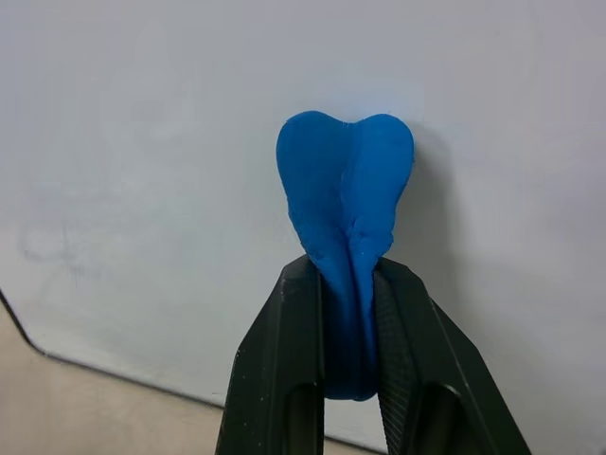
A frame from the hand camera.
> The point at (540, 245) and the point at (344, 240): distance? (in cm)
6.0 centimeters
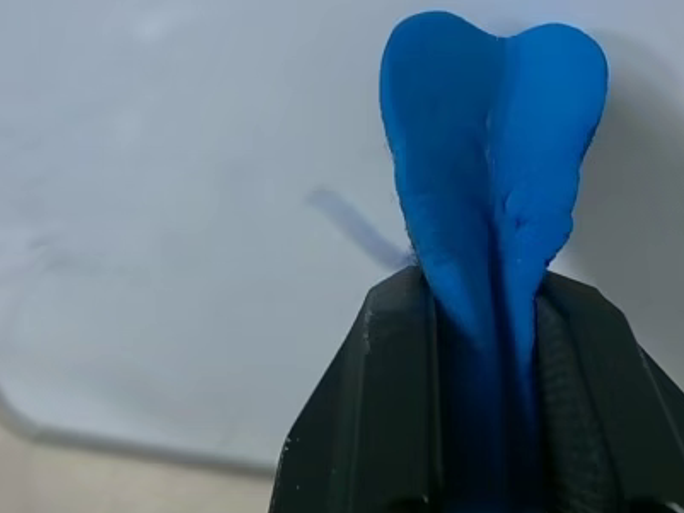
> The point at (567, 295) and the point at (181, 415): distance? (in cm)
15.7 centimeters
